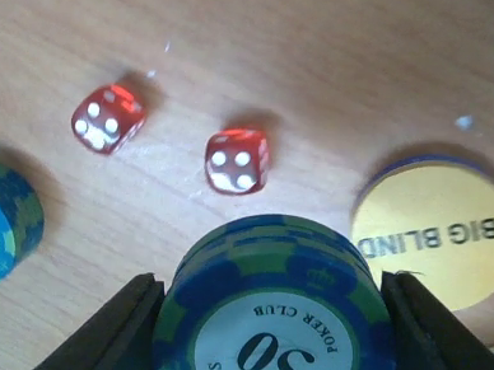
(1) teleop here, will the red die at x=108, y=116 fit between the pads at 1 cm open? Return JSON.
Solution: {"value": false}
(2) The red die at x=108, y=116 is how far from the camera in centimetres? Return JSON.
Solution: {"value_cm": 14.5}
